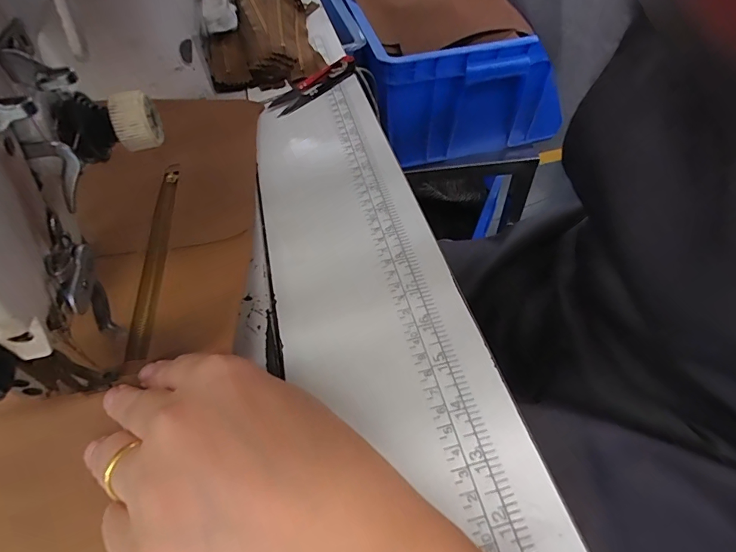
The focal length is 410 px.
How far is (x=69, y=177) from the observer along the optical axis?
14.5 centimetres

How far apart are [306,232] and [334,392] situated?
122 millimetres

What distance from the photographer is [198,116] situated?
365 mm

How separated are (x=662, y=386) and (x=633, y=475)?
0.228 ft

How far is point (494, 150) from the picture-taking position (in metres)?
0.77

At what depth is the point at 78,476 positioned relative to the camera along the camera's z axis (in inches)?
7.67

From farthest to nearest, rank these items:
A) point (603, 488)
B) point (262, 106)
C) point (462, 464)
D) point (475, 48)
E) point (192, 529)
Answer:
point (475, 48) → point (262, 106) → point (603, 488) → point (462, 464) → point (192, 529)

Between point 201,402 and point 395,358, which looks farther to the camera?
point 395,358

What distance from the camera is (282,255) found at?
0.28 meters

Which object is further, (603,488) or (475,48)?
(475,48)

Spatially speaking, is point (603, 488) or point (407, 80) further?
point (407, 80)

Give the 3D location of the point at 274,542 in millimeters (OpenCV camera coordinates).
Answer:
(-29, 82, 127)

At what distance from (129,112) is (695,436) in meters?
0.38

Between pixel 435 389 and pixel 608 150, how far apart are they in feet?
0.60

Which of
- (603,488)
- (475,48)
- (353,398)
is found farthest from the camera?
(475,48)

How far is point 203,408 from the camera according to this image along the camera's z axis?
0.14 m

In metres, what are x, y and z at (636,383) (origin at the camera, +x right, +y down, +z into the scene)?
(0.203, 0.081, 0.313)

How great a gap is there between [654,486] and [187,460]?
0.27 m

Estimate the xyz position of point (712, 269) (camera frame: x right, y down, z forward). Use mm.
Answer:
(157, -3, 189)

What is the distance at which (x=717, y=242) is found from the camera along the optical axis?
18.4cm

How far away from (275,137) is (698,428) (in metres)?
0.39

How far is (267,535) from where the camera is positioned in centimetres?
12.8

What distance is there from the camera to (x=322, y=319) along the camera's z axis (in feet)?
0.80
